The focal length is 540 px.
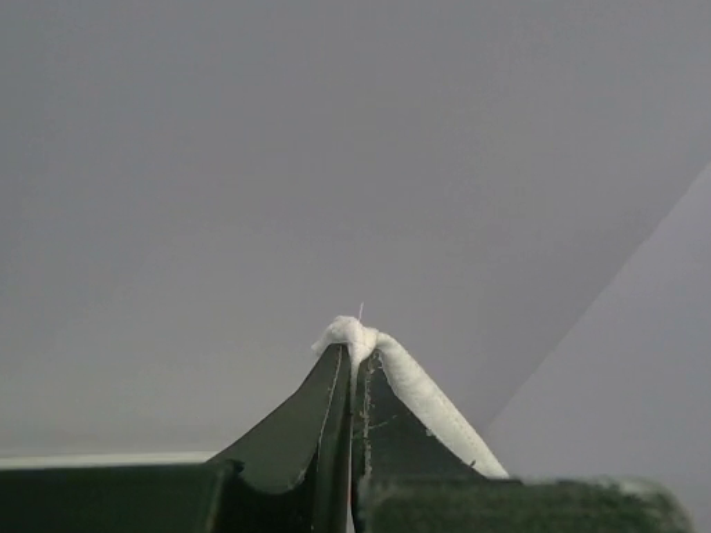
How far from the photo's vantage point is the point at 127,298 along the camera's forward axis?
22.72 inches

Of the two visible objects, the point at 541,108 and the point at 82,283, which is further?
the point at 541,108

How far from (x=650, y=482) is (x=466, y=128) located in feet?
2.006

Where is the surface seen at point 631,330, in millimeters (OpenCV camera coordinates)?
(448, 103, 847)

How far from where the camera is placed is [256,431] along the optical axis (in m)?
0.088

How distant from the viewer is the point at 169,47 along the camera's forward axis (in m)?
0.433

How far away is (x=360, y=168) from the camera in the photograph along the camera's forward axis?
22.23 inches

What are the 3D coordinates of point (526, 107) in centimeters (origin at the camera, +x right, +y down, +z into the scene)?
(18.9, -17.5, 58.4)

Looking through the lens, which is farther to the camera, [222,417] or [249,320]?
[222,417]

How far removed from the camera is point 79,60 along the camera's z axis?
419 millimetres

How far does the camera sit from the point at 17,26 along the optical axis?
39.4 centimetres

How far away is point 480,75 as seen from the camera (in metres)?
0.537

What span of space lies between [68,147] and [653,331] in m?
0.816

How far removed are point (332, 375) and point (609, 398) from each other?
877mm

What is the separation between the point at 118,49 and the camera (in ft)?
1.384

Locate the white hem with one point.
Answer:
(411,381)

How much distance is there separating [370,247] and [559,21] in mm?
313
